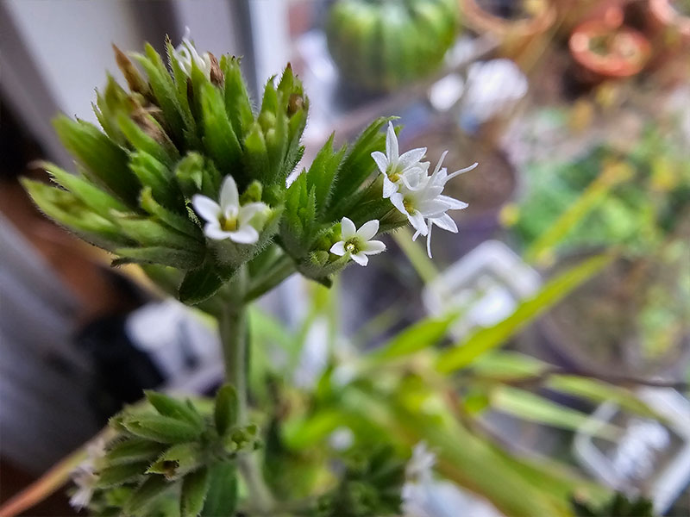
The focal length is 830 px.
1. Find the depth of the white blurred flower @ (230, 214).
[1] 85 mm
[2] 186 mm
1
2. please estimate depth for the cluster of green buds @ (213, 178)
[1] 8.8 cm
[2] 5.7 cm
1
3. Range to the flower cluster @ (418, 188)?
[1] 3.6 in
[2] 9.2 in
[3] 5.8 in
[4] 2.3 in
1
